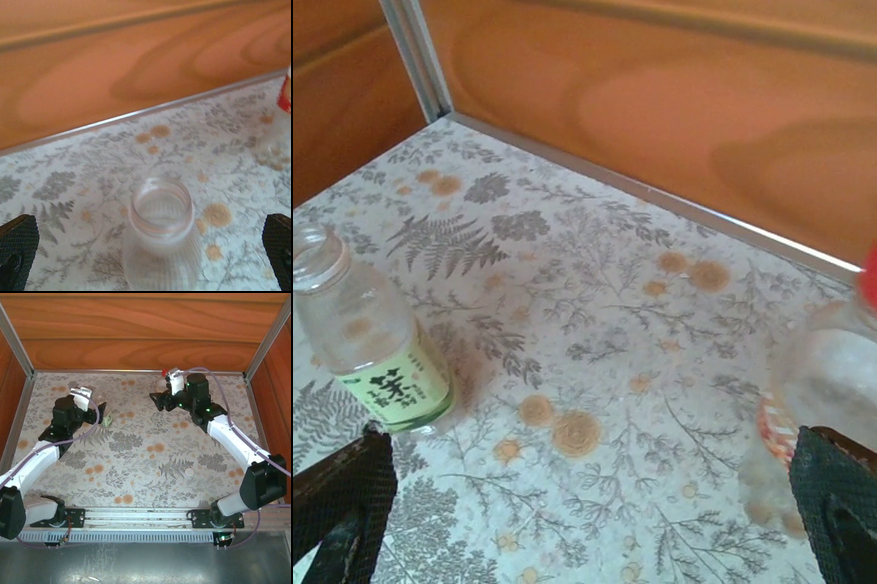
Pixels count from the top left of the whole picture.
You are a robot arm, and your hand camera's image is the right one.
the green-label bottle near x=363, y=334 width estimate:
6.2 cm
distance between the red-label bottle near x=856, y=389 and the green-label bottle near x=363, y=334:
26.1 cm
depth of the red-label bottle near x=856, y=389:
17.7 cm
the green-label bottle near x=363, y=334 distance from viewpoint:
28.7 cm
